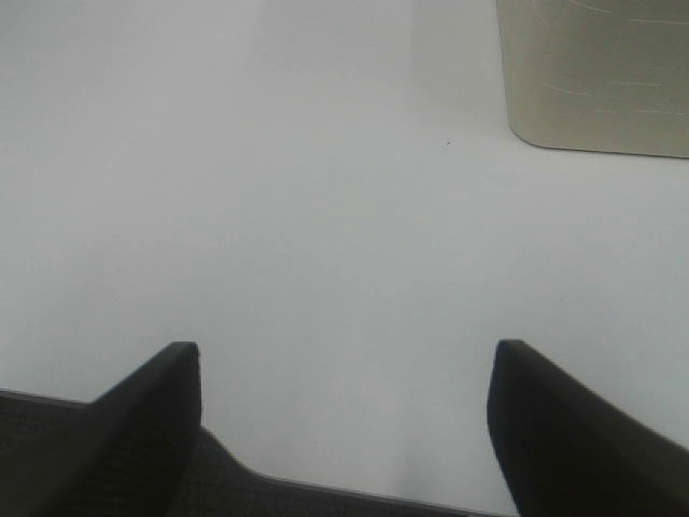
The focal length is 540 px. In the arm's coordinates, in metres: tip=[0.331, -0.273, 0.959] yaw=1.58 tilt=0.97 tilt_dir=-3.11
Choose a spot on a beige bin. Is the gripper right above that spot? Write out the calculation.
Beige bin: pixel (596, 69)
Going straight down, the gripper lands: below the picture
Gap right in the picture ≈ 0.177 m
Gap up in the picture ≈ 0.268 m
Picture right, in the arm's axes = (cos(yaw), sin(yaw)) = (cos(1.58), sin(1.58)) = (-0.009, 1.000)
Picture up, in the arm's axes = (-sin(yaw), cos(yaw)) = (-1.000, -0.009)
Move = gap right × picture right + gap up × picture up = 0.177 × (-0.009, 1.000) + 0.268 × (-1.000, -0.009) = (-0.270, 0.175) m
Goal = tip + move = (0.331, -0.273) + (-0.270, 0.175) = (0.061, -0.098) m
Distance to move = √((-0.270)² + 0.175²) = 0.322 m
Lined up (within 0.02 m)? 0.322 ≥ 0.02, so no
